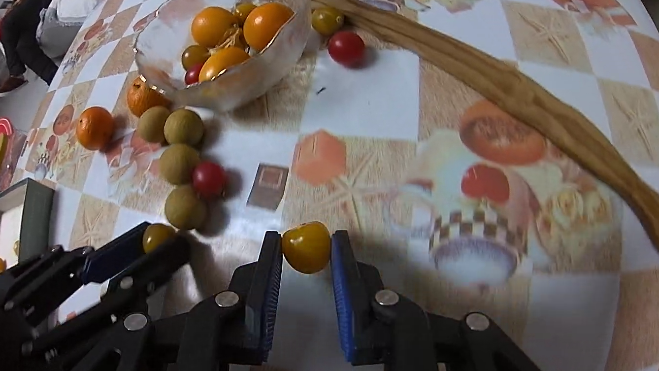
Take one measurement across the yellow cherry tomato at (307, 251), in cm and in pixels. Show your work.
Real span ≈ 2.2 cm
Edges: (301, 223), (313, 273)
Span in pixels = √((313 - 301)² + (273 - 223)²) = 51 px
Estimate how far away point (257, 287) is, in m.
0.085
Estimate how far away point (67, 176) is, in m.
0.235
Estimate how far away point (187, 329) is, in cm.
6.5
